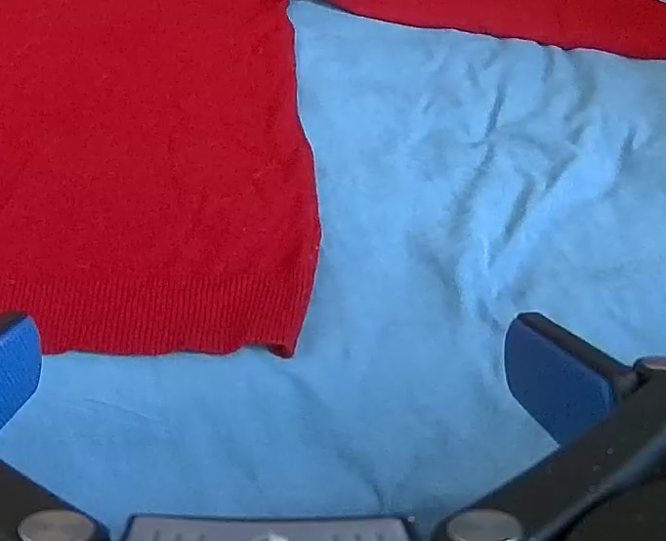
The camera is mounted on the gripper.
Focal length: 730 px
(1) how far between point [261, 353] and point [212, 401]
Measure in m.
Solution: 0.038 m.
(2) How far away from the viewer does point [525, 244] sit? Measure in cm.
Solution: 44.5 cm.
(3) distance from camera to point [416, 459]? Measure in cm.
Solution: 35.2 cm.
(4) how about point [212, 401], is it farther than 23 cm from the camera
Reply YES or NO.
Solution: YES.
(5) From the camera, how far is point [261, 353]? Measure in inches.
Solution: 15.1 in.
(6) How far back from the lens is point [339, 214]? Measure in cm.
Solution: 45.2 cm.
